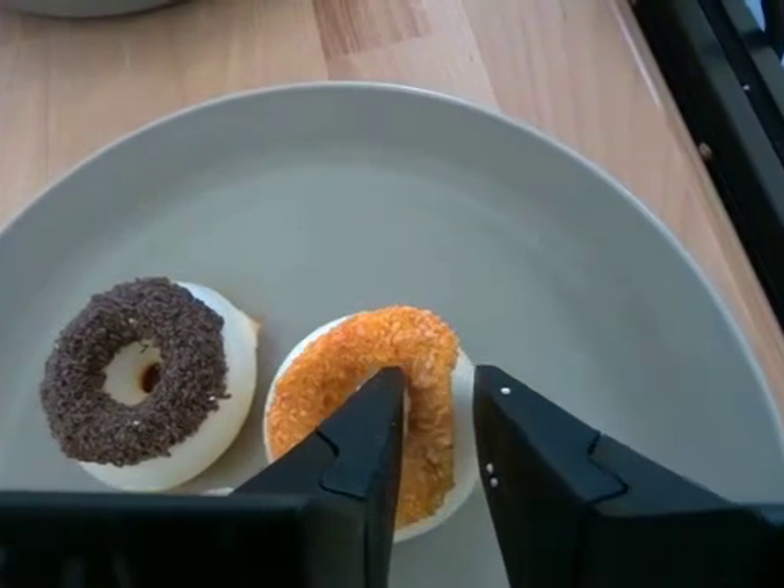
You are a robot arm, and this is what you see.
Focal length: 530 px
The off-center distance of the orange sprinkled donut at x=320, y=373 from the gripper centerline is 20 millimetres left.
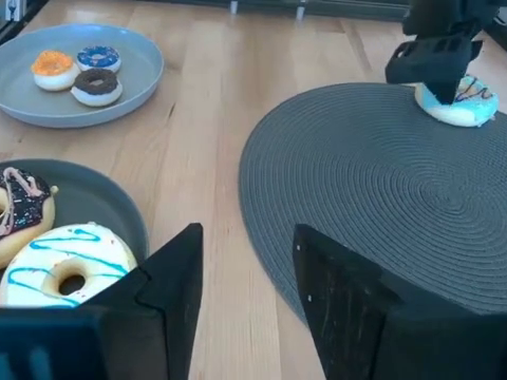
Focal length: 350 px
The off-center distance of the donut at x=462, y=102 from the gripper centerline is 254 millimetres right.
